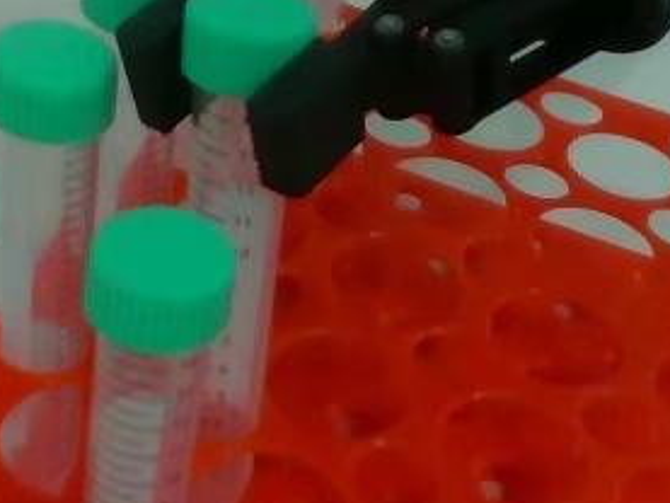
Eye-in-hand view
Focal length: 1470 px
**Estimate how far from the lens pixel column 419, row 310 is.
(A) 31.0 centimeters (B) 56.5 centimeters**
A

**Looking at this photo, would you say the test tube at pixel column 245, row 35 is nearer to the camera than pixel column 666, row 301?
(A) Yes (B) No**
A

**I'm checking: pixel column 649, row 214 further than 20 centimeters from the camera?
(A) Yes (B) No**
A

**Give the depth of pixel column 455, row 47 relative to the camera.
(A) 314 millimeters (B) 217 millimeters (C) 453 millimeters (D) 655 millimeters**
B

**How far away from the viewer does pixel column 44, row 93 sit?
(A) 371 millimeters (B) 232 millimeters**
B

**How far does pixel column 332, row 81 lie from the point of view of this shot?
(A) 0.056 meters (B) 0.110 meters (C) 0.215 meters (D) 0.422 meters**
C

